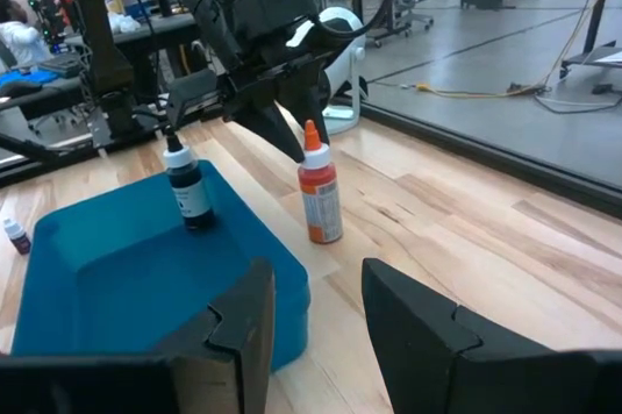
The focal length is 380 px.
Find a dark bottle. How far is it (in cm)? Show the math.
Pixel: (184, 171)
Edge pixels: (171, 133), (201, 228)
Span in pixels = √((201 - 171)² + (228 - 133)²) = 100 px
True span ≈ 11.0 cm
Distance from the camera = focal length × true span / span in pixels = 380 × 11.0 / 100 = 41.8 cm
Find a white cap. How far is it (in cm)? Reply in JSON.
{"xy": [14, 229], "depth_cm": 44.7}
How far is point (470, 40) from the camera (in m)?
3.88
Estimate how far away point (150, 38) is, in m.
1.23
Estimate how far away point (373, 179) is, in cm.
46.2
